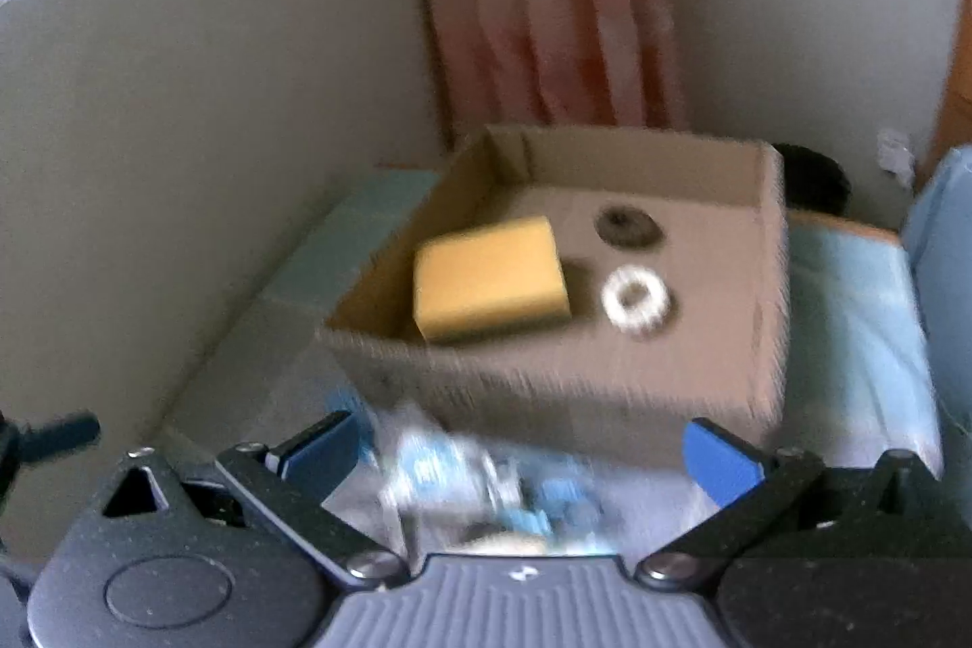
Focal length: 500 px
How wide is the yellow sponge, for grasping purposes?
9.9 centimetres.
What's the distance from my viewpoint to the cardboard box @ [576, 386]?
22.6 centimetres.
